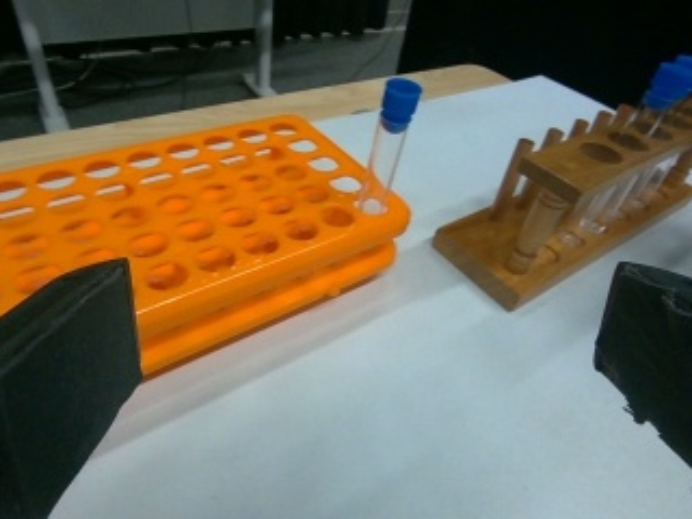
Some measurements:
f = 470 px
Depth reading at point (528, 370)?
9.8in.
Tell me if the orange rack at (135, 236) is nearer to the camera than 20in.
Yep.
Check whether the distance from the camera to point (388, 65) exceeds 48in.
Yep.
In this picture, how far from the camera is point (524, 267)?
10.9in.
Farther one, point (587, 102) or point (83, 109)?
Point (83, 109).
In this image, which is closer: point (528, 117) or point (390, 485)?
Point (390, 485).
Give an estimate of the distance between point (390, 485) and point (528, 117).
16.4in.
